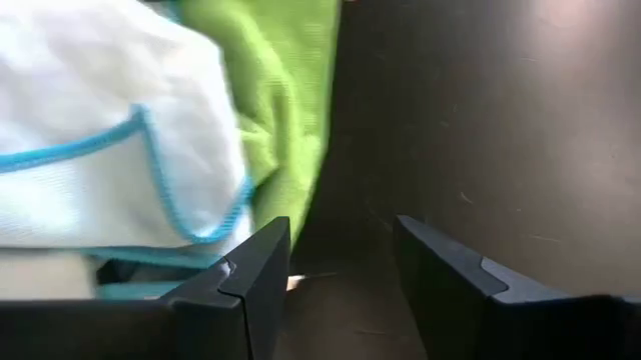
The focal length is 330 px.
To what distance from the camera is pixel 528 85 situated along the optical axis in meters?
0.21

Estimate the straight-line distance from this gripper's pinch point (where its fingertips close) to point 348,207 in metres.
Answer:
0.08

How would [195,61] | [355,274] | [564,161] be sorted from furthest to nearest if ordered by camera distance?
[564,161] > [355,274] > [195,61]

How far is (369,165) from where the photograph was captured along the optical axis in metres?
0.19

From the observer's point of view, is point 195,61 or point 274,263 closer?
point 274,263

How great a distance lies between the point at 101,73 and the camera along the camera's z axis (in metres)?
0.14

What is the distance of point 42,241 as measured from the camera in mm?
119

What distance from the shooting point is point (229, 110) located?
16.0 centimetres

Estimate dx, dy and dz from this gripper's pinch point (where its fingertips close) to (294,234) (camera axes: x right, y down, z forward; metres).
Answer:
(-0.023, 0.011, 0.065)

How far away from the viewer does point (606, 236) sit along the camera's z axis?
8.04 inches

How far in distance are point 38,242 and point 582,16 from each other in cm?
33.3

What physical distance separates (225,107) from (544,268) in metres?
0.21

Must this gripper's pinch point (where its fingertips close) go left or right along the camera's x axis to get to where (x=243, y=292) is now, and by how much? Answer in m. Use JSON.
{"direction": "left", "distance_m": 0.024}

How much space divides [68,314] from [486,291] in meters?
0.06

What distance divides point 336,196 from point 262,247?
0.11 meters

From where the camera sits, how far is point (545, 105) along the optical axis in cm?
21.1

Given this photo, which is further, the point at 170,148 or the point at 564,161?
the point at 564,161

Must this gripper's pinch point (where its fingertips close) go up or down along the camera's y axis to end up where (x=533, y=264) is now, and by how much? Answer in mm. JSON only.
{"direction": "down", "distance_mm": 33}

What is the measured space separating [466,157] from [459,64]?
0.199ft

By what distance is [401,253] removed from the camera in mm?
98

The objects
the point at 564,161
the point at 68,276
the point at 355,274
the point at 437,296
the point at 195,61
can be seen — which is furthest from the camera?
the point at 564,161

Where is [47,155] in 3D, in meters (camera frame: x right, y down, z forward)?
(-0.105, -0.009, 0.125)

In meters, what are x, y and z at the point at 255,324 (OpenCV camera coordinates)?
(-0.013, 0.029, 0.066)

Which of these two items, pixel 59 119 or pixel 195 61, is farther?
pixel 195 61

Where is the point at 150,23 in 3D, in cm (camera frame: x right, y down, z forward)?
(-7.7, -7.2, 14.9)

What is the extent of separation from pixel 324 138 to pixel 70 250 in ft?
0.42

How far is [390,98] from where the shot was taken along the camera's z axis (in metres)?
0.20
